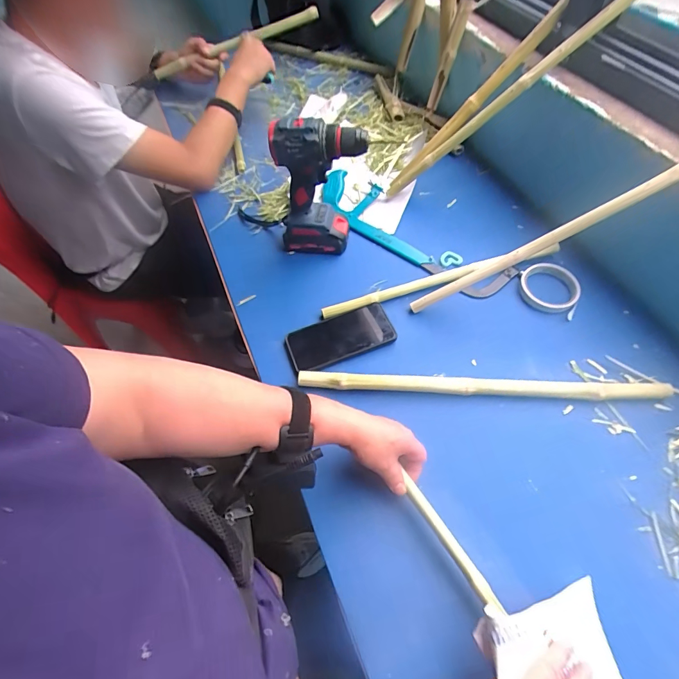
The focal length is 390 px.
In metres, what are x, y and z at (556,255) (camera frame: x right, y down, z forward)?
(0.377, -0.147, 0.681)

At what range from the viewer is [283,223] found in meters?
0.729

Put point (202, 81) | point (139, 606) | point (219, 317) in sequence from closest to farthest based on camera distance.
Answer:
1. point (139, 606)
2. point (202, 81)
3. point (219, 317)

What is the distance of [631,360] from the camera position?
57.3 centimetres

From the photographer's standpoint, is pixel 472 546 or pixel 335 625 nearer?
pixel 472 546

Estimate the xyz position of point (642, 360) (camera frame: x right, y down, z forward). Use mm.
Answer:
(443, 31, 573)

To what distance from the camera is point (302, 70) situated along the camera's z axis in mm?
1098

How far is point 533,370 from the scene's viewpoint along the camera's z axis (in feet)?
1.906

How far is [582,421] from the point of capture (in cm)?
53.4

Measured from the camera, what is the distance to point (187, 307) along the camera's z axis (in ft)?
5.213

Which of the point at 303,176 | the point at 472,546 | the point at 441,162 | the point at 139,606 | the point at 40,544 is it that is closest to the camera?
the point at 40,544

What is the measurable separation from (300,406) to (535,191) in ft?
2.018

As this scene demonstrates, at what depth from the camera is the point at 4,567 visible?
0.156 m

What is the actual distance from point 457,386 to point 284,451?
274 millimetres

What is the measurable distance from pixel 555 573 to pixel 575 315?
37.4cm

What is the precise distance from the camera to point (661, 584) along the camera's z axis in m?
0.431

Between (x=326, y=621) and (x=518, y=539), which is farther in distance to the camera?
(x=326, y=621)

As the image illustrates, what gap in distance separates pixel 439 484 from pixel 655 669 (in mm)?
266

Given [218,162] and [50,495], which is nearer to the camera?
[50,495]

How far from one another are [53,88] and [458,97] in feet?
2.558

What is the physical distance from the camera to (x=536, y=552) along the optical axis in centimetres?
46.1

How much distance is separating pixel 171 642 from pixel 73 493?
9.0 cm

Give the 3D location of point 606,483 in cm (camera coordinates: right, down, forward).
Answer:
(33.6, 18.1, 49.3)
